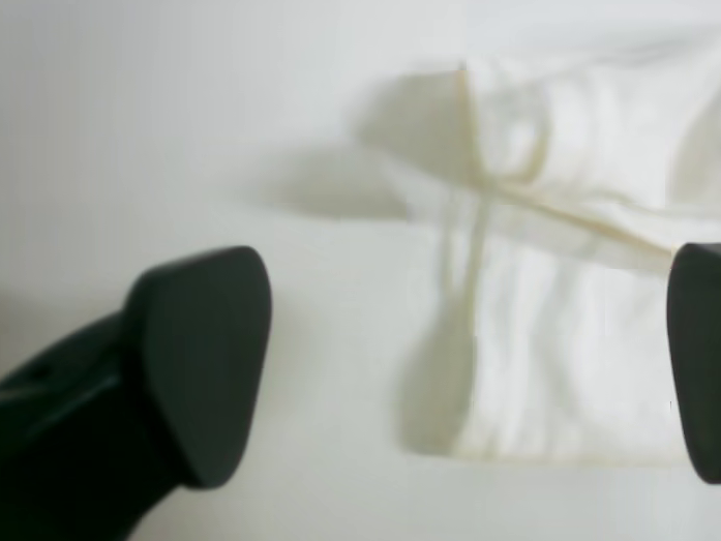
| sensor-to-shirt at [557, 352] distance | 0.193 m |
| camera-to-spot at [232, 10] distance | 0.222 m |
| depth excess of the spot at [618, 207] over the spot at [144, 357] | 0.117 m |
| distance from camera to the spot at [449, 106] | 0.207 m |
